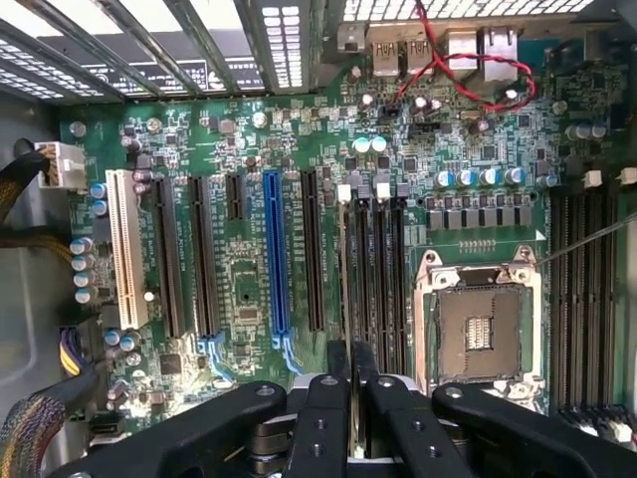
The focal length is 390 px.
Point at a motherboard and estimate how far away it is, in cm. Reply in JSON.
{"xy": [253, 231], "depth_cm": 22.5}
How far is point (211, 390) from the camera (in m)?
0.23
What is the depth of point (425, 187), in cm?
22.5
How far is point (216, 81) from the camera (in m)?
0.22
